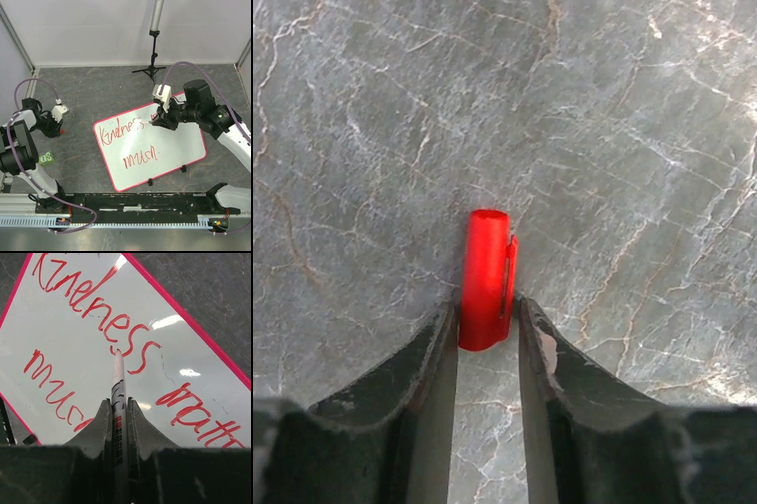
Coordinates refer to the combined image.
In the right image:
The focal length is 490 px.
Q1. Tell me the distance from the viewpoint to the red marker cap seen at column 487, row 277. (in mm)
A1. 139 millimeters

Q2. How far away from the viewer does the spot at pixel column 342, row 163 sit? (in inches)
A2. 5.4 inches

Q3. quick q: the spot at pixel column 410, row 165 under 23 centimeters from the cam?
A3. yes

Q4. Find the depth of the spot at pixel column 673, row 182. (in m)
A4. 0.140 meters

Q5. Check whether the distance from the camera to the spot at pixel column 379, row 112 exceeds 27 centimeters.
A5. no

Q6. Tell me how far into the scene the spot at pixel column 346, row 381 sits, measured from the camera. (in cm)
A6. 15.9 centimeters

